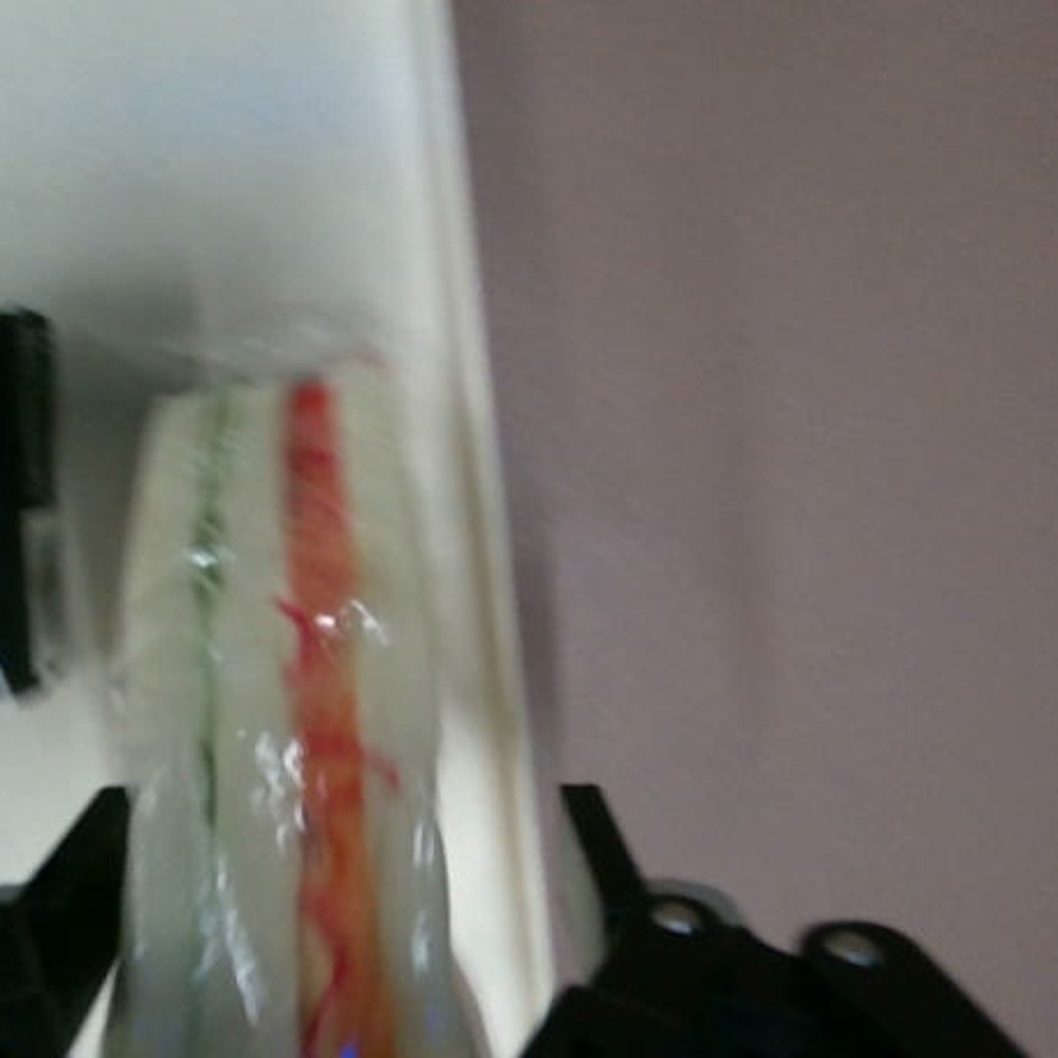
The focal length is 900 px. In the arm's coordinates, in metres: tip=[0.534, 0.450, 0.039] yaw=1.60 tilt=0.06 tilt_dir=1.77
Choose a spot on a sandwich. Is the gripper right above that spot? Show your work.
Sandwich: at (284, 711)
Where the gripper would land: (357, 809)
Offset right in the picture ≈ -0.009 m
Offset up in the picture ≈ 0.027 m
Picture right, in the arm's axes = (cos(yaw), sin(yaw)) = (cos(1.60), sin(1.60)) = (-0.029, 1.000)
Picture up, in the arm's axes = (-sin(yaw), cos(yaw)) = (-1.000, -0.029)
Move = offset right × picture right + offset up × picture up = -0.009 × (-0.029, 1.000) + 0.027 × (-1.000, -0.029) = (-0.027, -0.010) m
Target = tip + move = (0.534, 0.450) + (-0.027, -0.010) = (0.507, 0.440) m
Length of the move = √((-0.027)² + (-0.010)²) = 0.029 m
Lined up (within 0.02 m)? 0.029 ≥ 0.02, so no
